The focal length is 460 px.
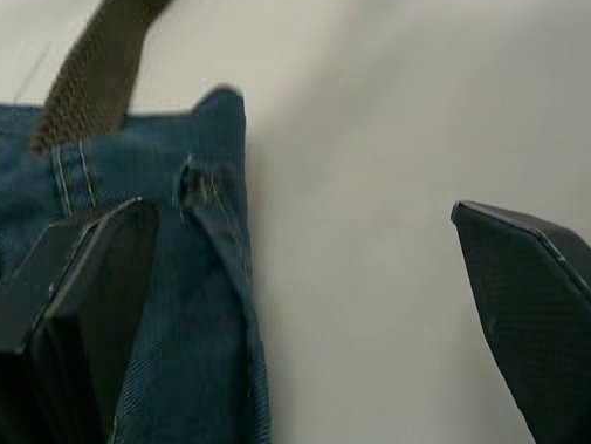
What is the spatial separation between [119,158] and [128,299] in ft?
0.196

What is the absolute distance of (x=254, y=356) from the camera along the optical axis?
0.111 metres

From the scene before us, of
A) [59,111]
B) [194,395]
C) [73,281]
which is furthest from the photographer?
[59,111]

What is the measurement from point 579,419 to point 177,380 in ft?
0.261

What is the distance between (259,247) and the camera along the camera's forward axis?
13.9cm

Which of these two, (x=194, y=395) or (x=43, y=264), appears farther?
(x=194, y=395)

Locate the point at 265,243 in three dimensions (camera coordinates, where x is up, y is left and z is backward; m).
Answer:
(-0.006, 0.009, -0.140)

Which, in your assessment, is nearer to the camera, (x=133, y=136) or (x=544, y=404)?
(x=544, y=404)

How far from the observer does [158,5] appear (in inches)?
7.90

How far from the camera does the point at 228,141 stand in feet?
0.450

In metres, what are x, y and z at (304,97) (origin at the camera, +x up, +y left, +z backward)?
(0.044, -0.003, -0.164)

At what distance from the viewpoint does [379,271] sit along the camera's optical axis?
0.128m

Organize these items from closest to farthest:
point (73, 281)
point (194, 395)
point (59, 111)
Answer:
point (73, 281) < point (194, 395) < point (59, 111)

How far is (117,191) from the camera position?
12.2 cm

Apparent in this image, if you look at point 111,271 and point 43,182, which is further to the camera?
point 43,182

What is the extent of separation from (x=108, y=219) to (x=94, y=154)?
61mm

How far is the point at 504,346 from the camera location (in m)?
0.084

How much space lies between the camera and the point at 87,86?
160mm

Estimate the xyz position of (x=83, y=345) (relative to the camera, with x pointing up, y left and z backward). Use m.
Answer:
(-0.016, 0.028, -0.060)

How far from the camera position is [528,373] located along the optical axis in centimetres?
7.8

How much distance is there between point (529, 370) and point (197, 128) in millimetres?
103

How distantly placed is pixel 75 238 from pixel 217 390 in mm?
55
